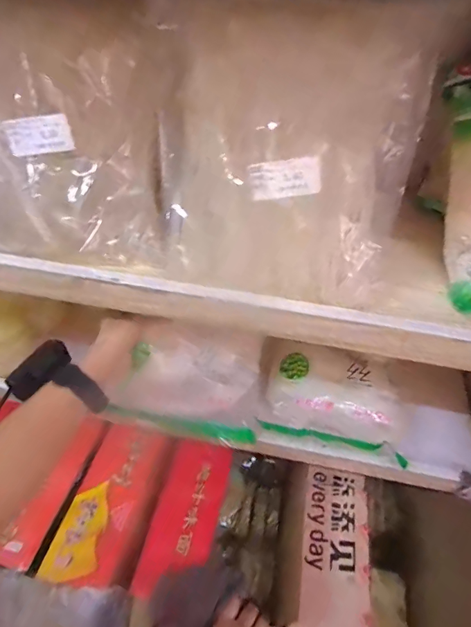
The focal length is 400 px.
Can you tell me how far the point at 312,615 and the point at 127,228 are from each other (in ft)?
1.76

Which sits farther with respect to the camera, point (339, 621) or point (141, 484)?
point (141, 484)

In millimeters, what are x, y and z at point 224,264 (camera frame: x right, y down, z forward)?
(-10, -48, 389)

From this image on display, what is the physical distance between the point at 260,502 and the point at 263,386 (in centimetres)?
30.2

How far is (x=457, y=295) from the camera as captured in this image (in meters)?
0.41

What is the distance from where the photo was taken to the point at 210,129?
1.142ft

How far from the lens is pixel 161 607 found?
1.686ft

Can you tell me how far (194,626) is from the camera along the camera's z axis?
1.692ft

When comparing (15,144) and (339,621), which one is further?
(339,621)

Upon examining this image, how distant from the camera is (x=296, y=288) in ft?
1.25

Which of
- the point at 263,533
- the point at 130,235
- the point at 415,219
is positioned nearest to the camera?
the point at 130,235

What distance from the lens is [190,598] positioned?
511 mm

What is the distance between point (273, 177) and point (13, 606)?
0.61m

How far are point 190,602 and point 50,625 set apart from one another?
18.0 centimetres

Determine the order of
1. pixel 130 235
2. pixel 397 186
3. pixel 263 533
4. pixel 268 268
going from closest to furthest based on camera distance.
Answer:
pixel 397 186, pixel 268 268, pixel 130 235, pixel 263 533

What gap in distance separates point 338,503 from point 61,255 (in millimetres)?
530

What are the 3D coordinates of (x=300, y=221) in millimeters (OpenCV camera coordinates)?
(57, -81, 354)

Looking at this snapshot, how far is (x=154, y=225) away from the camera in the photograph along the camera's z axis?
0.41 metres

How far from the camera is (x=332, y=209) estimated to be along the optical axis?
34.7 centimetres

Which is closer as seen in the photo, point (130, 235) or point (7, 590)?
point (130, 235)

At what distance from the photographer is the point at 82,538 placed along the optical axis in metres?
0.59

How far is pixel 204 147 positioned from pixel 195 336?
23.9cm

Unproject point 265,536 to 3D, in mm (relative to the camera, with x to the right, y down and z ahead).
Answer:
(55, 411, 735)
